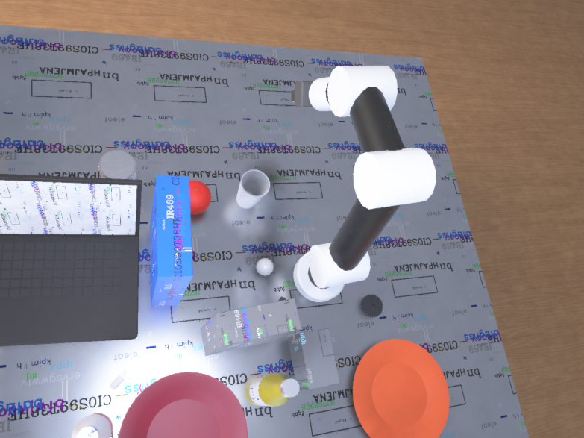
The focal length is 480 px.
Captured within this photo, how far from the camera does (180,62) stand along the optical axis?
1257mm

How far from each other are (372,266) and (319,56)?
0.636 metres

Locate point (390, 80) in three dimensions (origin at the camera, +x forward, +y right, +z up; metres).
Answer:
(0.908, 0.185, 0.260)

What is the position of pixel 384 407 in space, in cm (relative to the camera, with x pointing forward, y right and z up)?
(110.4, 21.2, -43.0)

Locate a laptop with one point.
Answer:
[63,259]

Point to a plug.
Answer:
(118, 380)

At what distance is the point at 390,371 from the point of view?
3.733 ft

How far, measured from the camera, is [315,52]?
1408mm

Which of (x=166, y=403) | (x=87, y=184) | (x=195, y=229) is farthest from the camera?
(x=195, y=229)

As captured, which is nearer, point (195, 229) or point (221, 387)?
point (221, 387)

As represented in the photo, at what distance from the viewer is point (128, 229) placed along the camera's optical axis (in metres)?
1.025

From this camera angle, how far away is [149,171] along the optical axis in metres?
1.128

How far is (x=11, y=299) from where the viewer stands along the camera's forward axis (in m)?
0.939

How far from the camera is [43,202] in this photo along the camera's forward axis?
0.899 m

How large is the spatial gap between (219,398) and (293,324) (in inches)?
9.71

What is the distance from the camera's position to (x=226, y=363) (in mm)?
1034

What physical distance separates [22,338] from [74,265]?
0.167 m

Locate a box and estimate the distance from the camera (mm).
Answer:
[313, 359], 1008 mm

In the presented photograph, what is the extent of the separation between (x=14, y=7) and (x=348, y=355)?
2.009 m
